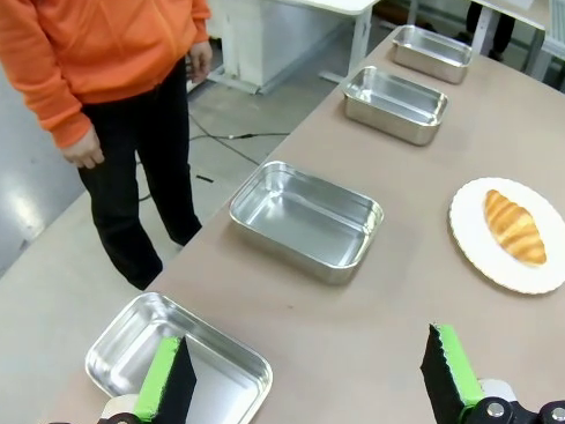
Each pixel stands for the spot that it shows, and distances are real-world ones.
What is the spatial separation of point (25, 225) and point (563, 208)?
1.958 m

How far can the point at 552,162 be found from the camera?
0.715 m

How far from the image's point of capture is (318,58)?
2569 millimetres

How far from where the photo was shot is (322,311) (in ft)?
1.661

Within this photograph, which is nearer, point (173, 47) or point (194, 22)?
point (173, 47)

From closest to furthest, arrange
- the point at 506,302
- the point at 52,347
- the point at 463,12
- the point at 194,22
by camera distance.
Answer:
the point at 506,302, the point at 194,22, the point at 52,347, the point at 463,12

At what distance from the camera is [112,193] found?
3.362ft

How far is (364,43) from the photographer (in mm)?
1459

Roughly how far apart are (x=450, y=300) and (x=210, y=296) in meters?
0.313

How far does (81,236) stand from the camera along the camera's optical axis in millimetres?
1645

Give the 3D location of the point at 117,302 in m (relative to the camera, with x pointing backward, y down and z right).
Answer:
(-1.462, 0.334, -0.619)

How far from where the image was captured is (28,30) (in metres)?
0.563

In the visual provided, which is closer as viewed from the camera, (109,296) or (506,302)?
(506,302)

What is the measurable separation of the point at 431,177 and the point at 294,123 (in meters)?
1.512

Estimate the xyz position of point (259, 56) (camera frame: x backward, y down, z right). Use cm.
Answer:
(-209.7, -82.0, -11.9)

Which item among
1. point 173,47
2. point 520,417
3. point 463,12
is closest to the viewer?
point 520,417

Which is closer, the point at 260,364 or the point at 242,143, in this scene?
the point at 260,364

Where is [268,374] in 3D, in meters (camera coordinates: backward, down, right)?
(-0.404, 0.165, -0.014)

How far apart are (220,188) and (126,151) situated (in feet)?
2.871

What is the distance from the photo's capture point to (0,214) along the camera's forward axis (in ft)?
5.557

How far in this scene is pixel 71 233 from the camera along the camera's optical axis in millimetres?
1648

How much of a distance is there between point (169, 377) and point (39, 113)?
758 millimetres

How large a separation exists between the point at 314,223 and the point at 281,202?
58 millimetres
